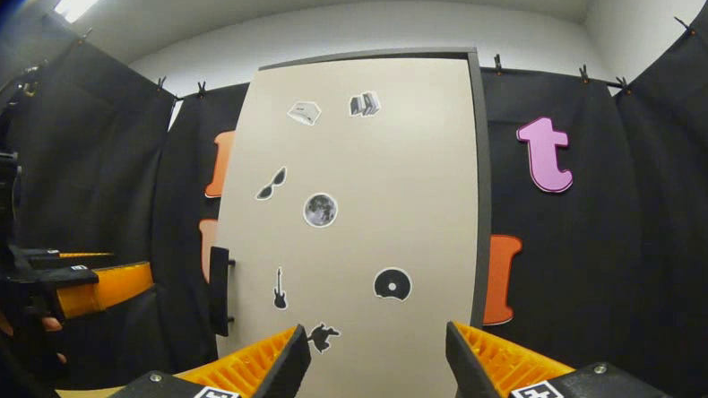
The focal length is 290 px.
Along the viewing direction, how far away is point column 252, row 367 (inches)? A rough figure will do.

4

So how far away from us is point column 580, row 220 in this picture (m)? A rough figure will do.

0.81

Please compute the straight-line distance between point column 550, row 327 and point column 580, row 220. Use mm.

459

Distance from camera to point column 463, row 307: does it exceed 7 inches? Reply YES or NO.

YES

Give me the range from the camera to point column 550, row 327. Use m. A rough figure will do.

0.76

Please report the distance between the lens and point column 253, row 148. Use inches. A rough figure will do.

17

